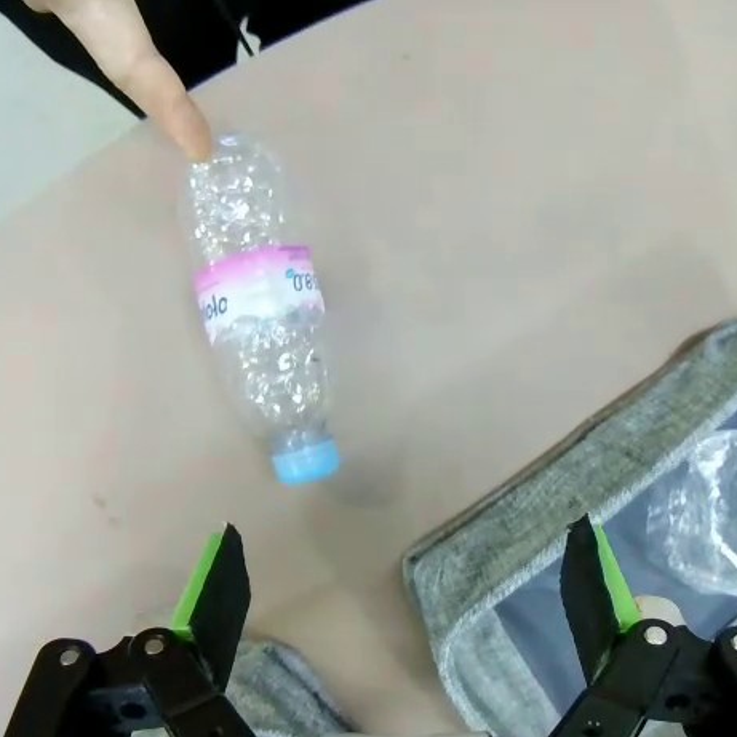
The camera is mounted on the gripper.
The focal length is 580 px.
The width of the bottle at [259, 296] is 56 millimeters.
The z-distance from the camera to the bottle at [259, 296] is 249 millimeters.
